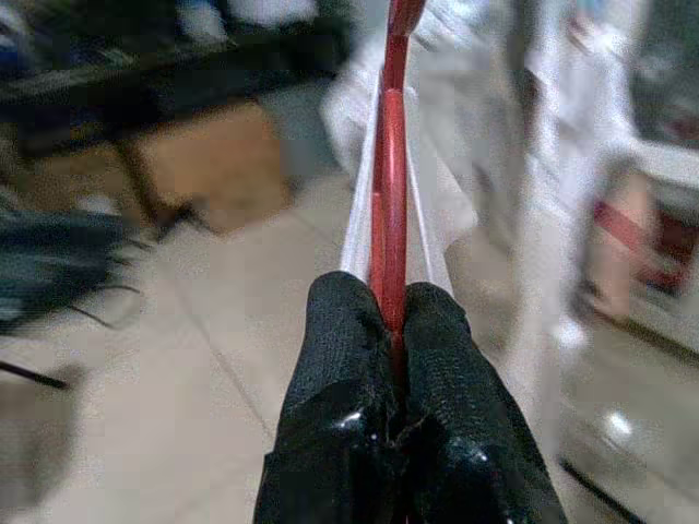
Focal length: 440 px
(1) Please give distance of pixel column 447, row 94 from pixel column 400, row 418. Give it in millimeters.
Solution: About 568 millimetres apart.
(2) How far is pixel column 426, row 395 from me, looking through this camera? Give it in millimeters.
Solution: Maybe 62 millimetres.
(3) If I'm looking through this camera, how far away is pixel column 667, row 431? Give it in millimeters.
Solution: Its depth is about 913 millimetres.
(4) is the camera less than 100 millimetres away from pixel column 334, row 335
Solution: yes
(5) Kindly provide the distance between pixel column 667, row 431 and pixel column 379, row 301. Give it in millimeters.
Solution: The distance is about 1106 millimetres.
